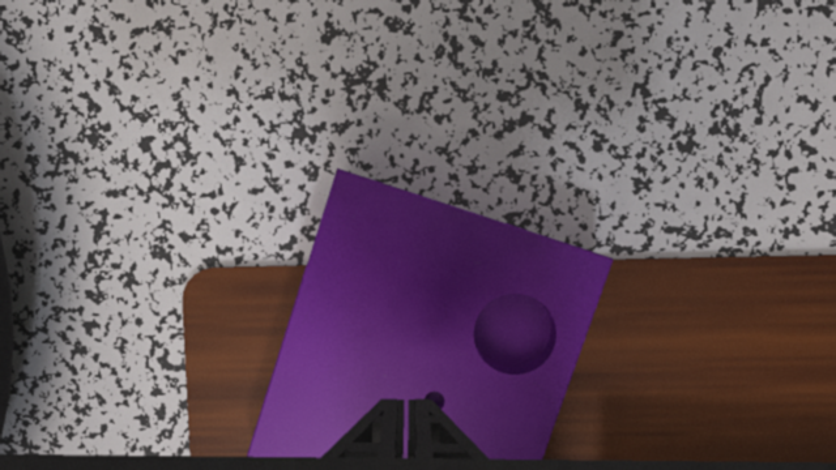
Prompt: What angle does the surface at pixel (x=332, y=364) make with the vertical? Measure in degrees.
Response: ~90 deg

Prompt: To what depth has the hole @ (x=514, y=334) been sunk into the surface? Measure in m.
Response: ~0.007 meters

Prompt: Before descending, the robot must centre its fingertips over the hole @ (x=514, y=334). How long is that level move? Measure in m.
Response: ~0.031 meters

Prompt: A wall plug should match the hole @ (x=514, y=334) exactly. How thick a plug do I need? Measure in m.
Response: ~0.023 meters

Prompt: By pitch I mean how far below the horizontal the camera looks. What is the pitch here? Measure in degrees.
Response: ~86 deg

